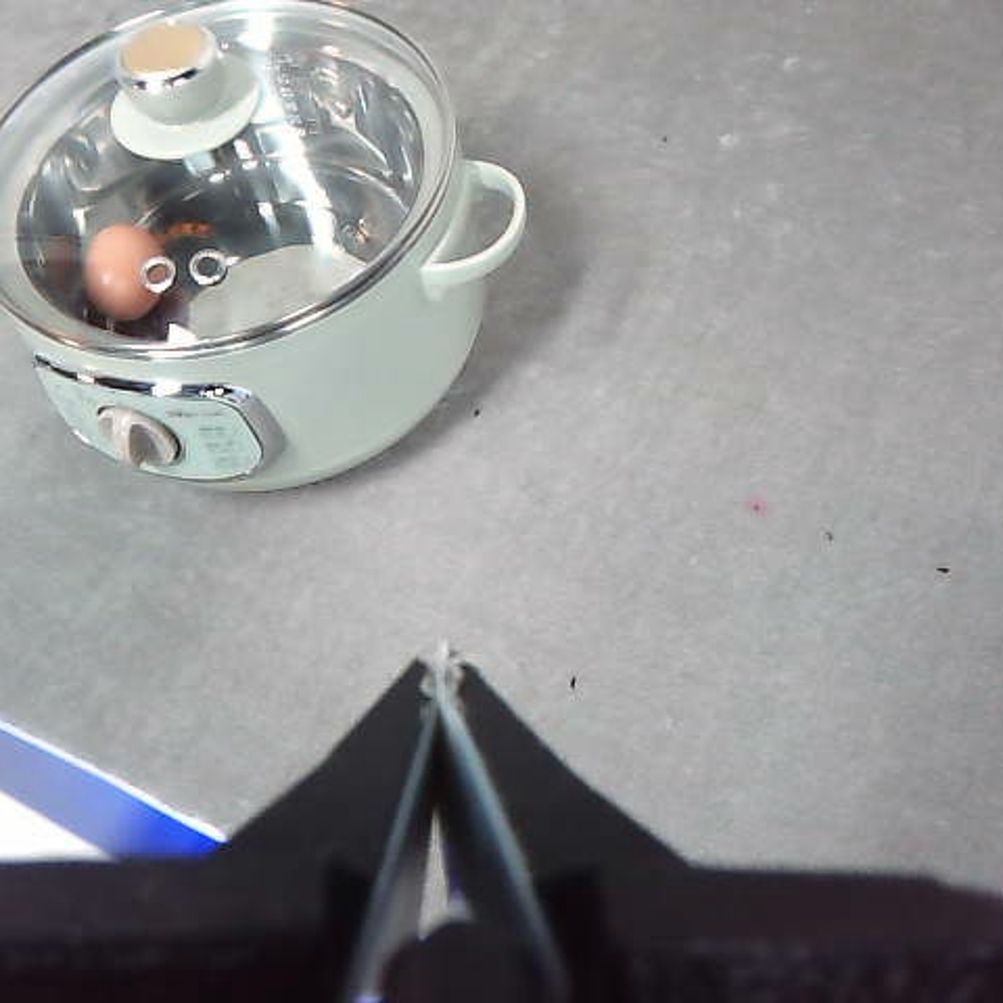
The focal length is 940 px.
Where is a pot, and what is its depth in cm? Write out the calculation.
Location: (331, 356)
Edges: (42, 385), (448, 91)
Span in the image = √((448 - 42)² + (385 - 91)²) = 501 px
True span ≈ 24.0 cm
Distance from the camera = focal length · true span / span in the image = 940 · 24.0 / 501 = 45.0 cm
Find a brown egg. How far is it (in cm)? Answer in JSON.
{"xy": [124, 270], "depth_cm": 48.7}
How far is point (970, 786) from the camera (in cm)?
40.4
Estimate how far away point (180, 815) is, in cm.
43.7
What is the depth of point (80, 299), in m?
0.479
